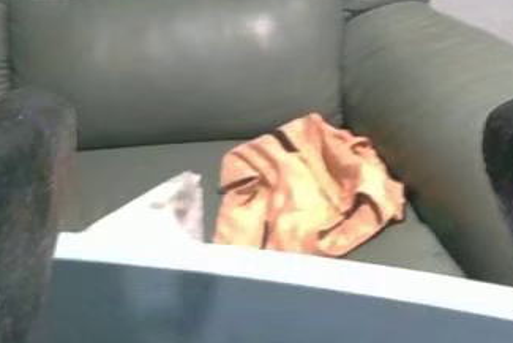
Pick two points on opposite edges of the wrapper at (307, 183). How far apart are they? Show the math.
Physical size: about 23.6 cm
Edges: (221, 174), (405, 195)
Size in pixels = sqrt((405 - 221)^2 + (195 - 174)^2) = 185 px
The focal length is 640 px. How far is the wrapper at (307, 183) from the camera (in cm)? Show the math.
Depth = focal length * physical size / size in pixels = 640 * 23.6 / 185 = 81.6 cm
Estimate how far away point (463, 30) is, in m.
0.923
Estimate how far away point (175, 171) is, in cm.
89.1
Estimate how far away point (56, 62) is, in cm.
94.8
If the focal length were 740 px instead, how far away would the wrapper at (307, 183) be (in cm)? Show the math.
Depth = focal length * physical size / size in pixels = 740 * 23.6 / 185 = 94.4 cm
